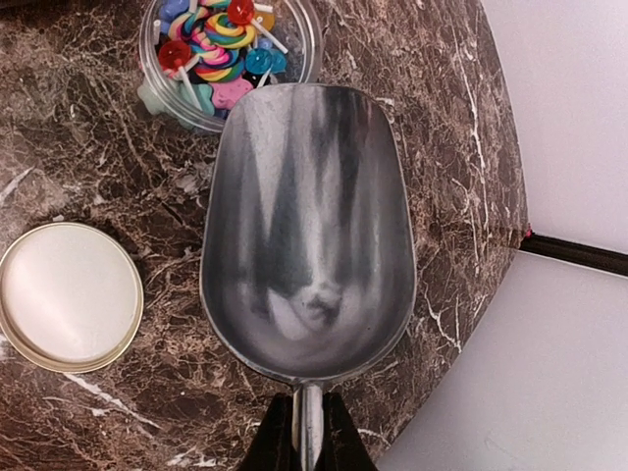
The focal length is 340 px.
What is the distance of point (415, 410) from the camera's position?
0.41 m

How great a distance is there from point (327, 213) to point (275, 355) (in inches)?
1.80

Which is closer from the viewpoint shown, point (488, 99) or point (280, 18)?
point (280, 18)

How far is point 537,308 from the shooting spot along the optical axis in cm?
50.8

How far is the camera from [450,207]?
35.2cm

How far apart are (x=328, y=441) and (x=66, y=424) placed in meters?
0.20

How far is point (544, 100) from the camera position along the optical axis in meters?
0.40

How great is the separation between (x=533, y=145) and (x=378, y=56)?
1.292 feet

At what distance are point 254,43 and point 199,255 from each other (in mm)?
124

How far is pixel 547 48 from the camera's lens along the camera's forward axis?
1.129ft

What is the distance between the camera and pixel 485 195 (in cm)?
40.4

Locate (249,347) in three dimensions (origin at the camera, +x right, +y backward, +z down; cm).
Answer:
(-1.5, -8.7, 3.0)

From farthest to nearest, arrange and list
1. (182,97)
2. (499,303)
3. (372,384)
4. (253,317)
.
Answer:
1. (499,303)
2. (372,384)
3. (182,97)
4. (253,317)

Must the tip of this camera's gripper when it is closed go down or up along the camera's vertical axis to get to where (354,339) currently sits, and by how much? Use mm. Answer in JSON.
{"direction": "up", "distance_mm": 23}

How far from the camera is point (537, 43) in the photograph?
1.149 feet

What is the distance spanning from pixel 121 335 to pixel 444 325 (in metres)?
0.37

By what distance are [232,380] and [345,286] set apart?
0.17m

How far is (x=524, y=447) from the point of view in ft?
1.13

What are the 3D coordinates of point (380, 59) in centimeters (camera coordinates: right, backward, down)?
(6.3, -25.2, -14.8)

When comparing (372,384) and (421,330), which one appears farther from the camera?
(421,330)

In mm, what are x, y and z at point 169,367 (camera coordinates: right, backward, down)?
(-87, -193, 85)

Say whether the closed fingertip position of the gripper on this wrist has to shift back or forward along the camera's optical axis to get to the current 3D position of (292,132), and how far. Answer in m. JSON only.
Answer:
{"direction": "forward", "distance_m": 0.018}

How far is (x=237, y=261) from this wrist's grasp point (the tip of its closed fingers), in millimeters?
49

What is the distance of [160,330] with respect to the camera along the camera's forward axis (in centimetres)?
18.7

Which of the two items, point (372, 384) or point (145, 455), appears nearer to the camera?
point (145, 455)

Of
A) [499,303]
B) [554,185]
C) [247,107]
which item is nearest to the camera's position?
[247,107]

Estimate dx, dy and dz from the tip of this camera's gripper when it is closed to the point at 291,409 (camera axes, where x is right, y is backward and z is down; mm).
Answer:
(-4, 15, -7)
